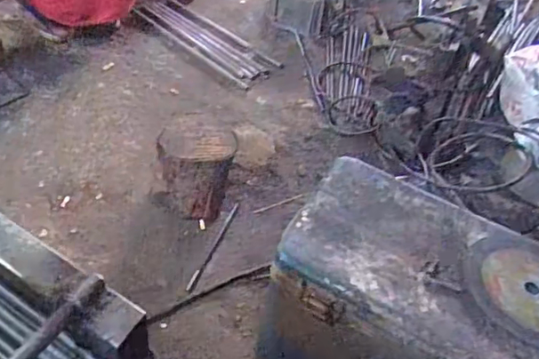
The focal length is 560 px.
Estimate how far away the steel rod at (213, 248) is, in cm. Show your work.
Edge pixels: (238, 202), (187, 293)
Real span: about 26.2 cm
Span in pixels = sqrt((238 - 187)^2 + (293 - 202)^2) = 104 px
Distance = focal length * real span / span in pixels = 560 * 26.2 / 104 = 141.1 cm
